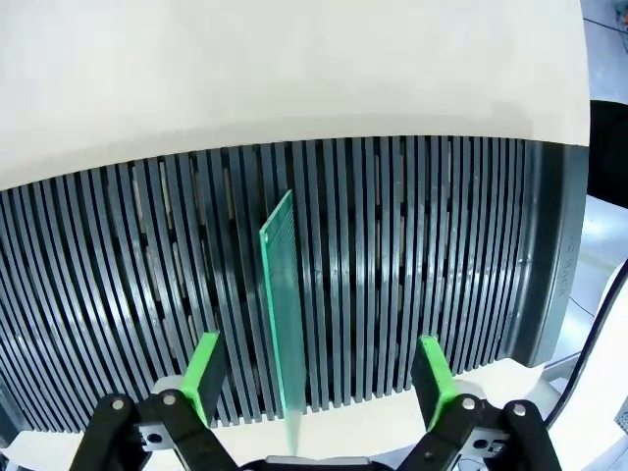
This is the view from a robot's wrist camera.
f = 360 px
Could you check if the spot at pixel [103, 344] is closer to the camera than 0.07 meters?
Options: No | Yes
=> No
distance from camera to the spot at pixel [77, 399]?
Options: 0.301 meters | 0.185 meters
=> 0.185 meters
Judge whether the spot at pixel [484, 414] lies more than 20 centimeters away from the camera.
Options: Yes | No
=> No
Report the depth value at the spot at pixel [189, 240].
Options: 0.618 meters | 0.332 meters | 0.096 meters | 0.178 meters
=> 0.178 meters
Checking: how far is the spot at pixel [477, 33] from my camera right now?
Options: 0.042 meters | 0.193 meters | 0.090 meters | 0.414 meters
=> 0.193 meters
